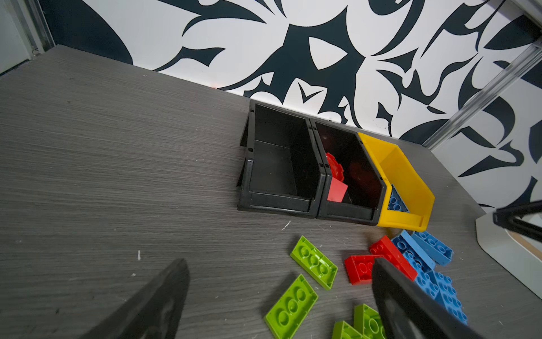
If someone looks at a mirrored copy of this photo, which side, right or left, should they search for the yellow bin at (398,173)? left
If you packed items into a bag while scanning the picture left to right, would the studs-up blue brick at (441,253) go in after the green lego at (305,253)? yes
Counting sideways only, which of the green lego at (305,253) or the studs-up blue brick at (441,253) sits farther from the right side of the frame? the green lego
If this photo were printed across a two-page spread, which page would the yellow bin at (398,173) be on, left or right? right
